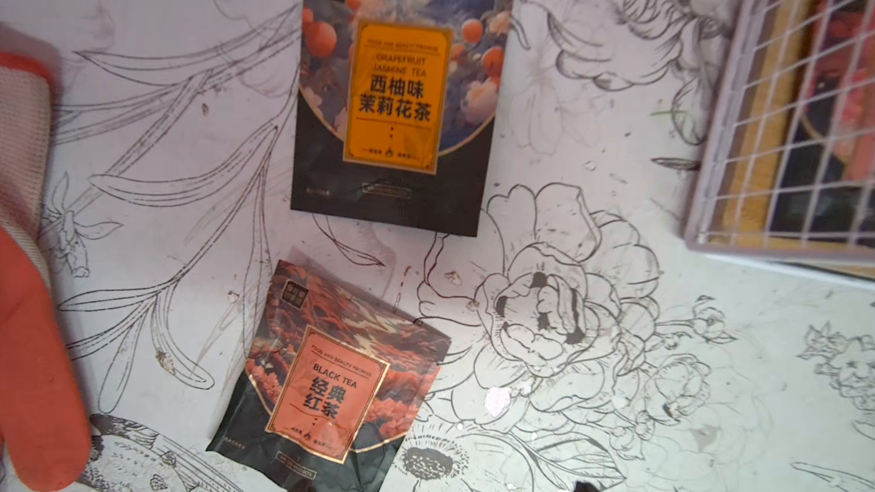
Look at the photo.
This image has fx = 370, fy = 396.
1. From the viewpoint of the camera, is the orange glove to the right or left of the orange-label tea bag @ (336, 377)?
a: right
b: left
b
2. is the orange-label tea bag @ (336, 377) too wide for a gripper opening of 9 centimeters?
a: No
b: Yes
a
